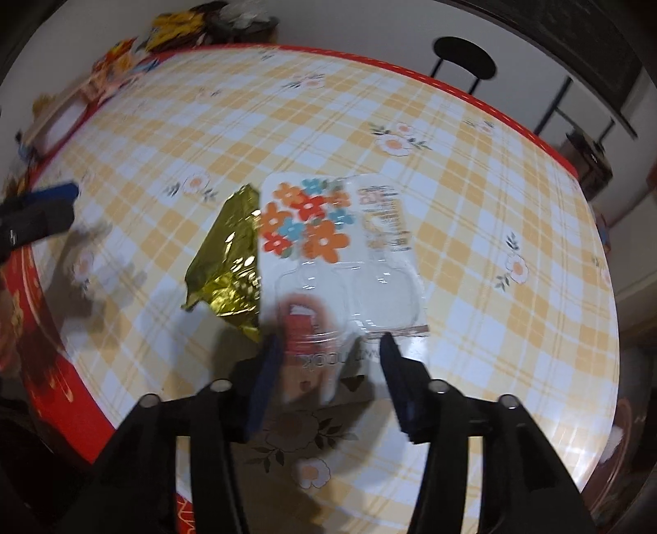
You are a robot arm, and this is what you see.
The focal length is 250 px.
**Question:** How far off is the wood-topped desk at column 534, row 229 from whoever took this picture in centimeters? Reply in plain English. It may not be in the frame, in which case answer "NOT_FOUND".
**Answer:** NOT_FOUND

**Question:** Give a pixel on the checked tabletop, and its distance along the optical axis in centimeters. It may not be in the frame, in which case answer "NOT_FOUND".
**Answer:** column 472, row 214, 20.7 centimeters

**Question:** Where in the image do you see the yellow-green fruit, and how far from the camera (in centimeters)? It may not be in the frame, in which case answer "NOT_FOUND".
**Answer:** NOT_FOUND

